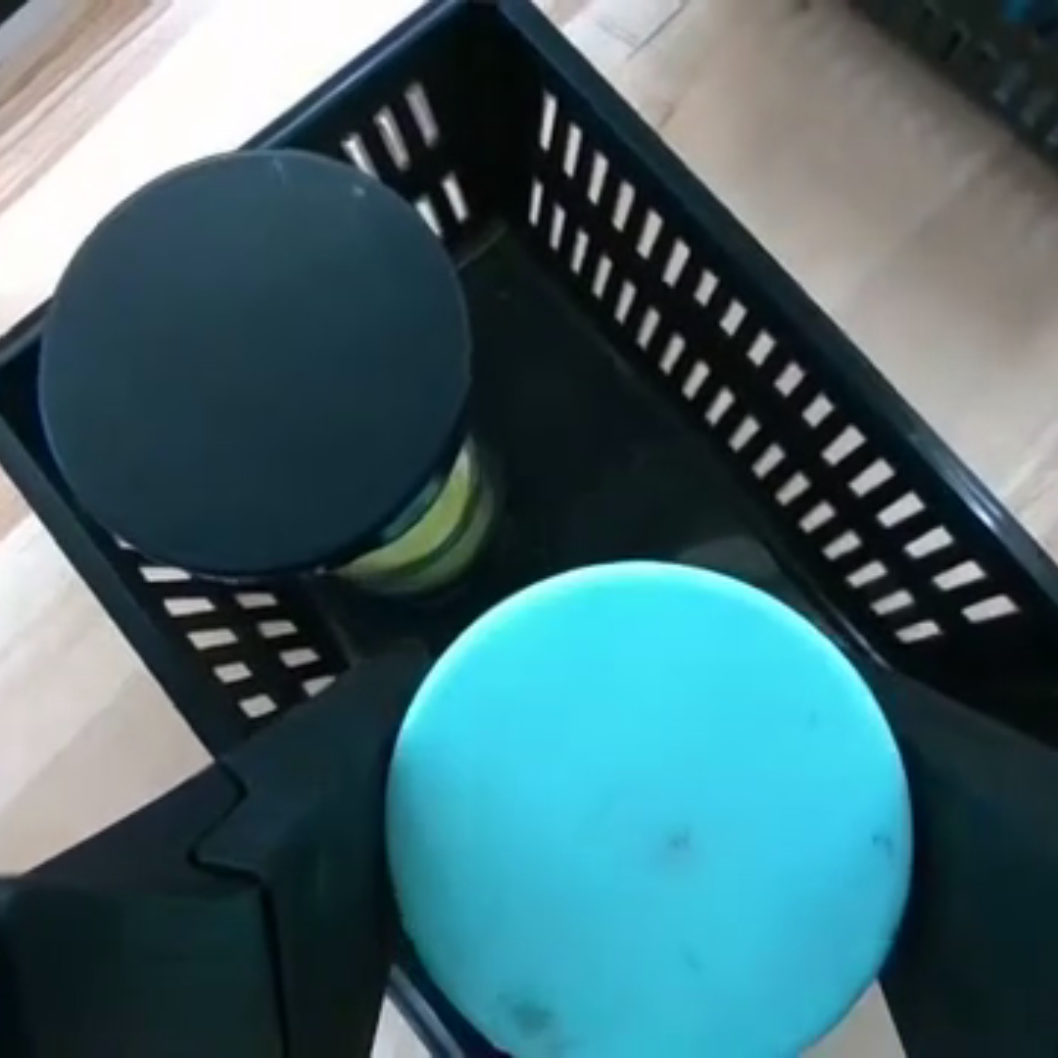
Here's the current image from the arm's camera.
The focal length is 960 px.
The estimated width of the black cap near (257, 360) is 4.5 centimetres.
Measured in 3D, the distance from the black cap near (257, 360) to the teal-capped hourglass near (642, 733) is 5.3 centimetres.
